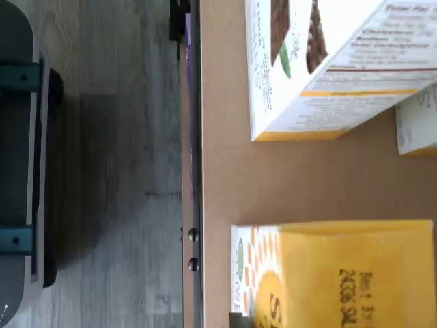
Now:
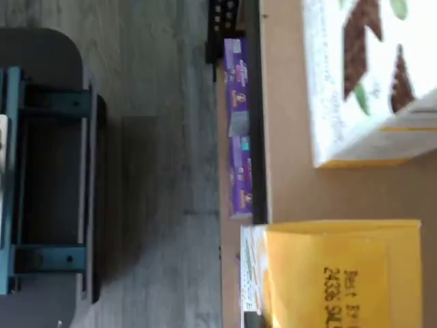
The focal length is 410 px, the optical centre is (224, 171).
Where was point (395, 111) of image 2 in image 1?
[311, 71]
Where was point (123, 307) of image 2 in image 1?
[82, 290]
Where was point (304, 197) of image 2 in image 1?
[241, 172]
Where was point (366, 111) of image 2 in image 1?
[288, 74]
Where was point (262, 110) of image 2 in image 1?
[200, 79]
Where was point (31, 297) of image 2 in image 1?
out of view
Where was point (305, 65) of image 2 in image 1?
[245, 32]
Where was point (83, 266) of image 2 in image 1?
[31, 249]
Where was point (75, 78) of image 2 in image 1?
[23, 50]
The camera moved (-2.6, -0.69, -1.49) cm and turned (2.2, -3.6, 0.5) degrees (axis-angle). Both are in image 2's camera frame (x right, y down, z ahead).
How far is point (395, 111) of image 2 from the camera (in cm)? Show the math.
Match in image 1: (311, 71)
Lens distortion: small
With the camera's turn undone = (311, 71) rotated by (-2.2, 3.6, -0.5) degrees = (337, 85)
Disparity in x = 337 - 395 = -58 px
Pixels from centre = 337 - 224 = 113 px
Depth = (focal length * move right - pixels from centre * move ahead) / disparity = (410 * (-2.6) - 113 * (-1.49)) / (-58) = (-1066 - (-168.37)) / (-58) = -897.63 / (-58) = 15.5 cm
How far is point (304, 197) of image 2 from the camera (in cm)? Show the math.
Match in image 1: (241, 172)
Lens distortion: small
With the camera's turn undone = (241, 172) rotated by (-2.2, 3.6, -0.5) degrees = (267, 188)
Disparity in x = 267 - 304 = -37 px
Pixels from centre = 267 - 224 = 43 px
Depth = (focal length * move right - pixels from centre * move ahead) / disparity = (410 * (-2.6) - 43 * (-1.49)) / (-37) = (-1066 - (-64.07)) / (-37) = -1001.93 / (-37) = 27.1 cm
